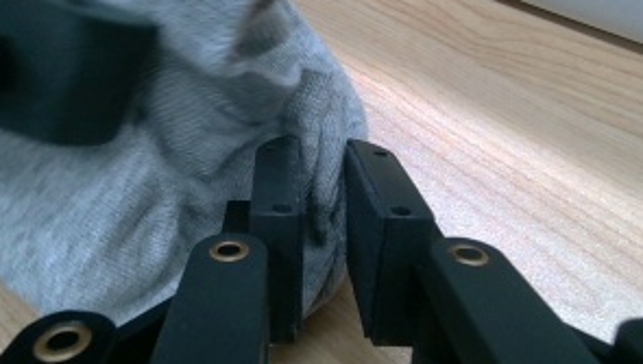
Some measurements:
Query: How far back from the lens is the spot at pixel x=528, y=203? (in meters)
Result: Depth: 0.120 m.
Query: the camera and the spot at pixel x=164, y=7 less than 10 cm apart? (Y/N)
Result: Y
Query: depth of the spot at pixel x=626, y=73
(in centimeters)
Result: The camera is 13.8 cm from the spot at pixel x=626, y=73.
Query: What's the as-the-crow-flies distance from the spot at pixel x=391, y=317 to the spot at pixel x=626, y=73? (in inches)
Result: Best guess: 4.3 in.
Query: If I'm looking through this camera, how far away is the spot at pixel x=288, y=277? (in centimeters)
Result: Its depth is about 7.2 cm.
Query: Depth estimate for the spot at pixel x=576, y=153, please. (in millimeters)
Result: It's roughly 127 mm from the lens.
